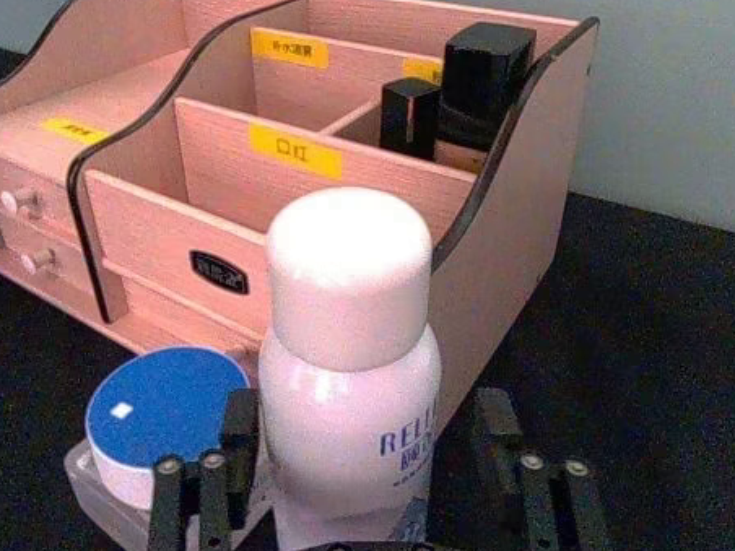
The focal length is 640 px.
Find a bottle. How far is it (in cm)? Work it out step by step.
Pixel: (350, 371)
Edge pixels: (259, 374), (440, 359)
Span in the image = √((440 - 259)² + (374 - 359)²) = 182 px
Actual span ≈ 4.2 cm
Depth = focal length × actual span / span in the image = 640 × 4.2 / 182 = 14.8 cm
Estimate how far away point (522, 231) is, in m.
0.286
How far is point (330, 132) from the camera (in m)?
0.285
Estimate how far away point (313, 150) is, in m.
0.272
